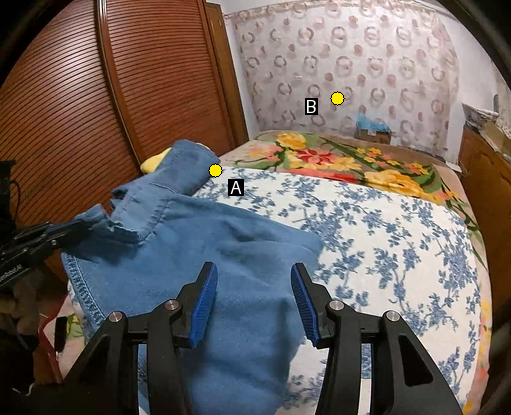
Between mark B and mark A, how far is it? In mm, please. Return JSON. {"estimate_mm": 1685}
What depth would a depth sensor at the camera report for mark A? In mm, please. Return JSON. {"estimate_mm": 447}
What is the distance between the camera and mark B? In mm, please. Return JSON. {"estimate_mm": 1473}
